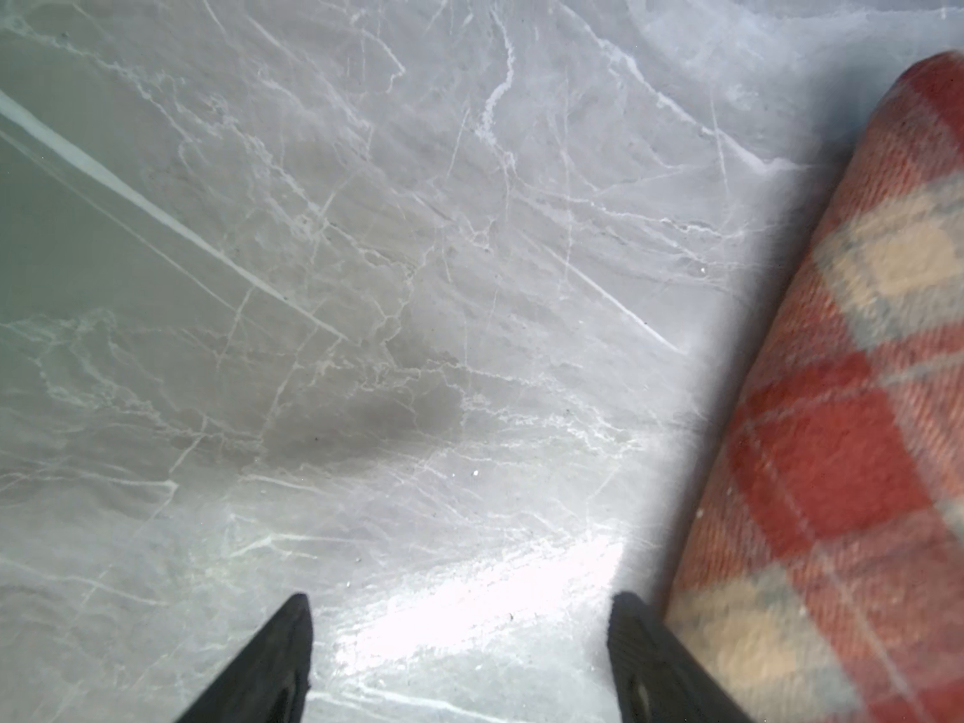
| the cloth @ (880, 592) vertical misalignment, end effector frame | down 36mm |
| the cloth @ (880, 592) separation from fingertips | 147mm |
